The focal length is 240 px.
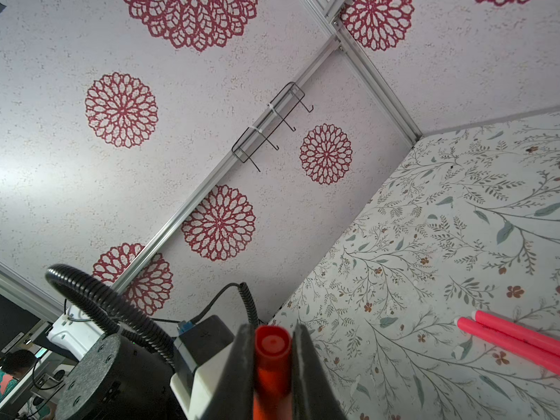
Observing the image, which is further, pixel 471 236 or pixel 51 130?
pixel 51 130

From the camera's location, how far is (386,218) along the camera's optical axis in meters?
0.57

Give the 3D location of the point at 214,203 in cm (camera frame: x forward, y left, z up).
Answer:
(66.0, 18.7, 1.7)

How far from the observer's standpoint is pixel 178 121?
609 mm

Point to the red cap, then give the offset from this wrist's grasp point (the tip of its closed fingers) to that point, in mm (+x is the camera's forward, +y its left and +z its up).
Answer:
(272, 349), offset (-17, -1, 5)

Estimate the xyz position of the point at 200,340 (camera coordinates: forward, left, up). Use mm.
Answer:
(144, 49, -74)

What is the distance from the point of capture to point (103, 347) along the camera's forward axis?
197mm

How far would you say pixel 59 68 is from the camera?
533 mm

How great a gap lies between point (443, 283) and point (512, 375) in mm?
128

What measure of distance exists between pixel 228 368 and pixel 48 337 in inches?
18.73

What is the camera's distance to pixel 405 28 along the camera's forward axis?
0.54 meters

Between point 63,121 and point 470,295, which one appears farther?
point 63,121

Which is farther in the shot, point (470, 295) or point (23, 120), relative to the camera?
point (23, 120)

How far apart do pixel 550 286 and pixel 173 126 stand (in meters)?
0.74

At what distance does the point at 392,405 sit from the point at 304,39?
774 millimetres

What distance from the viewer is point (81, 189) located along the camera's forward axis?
57.9 cm

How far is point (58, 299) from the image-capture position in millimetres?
602

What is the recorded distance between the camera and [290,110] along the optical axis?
650 millimetres
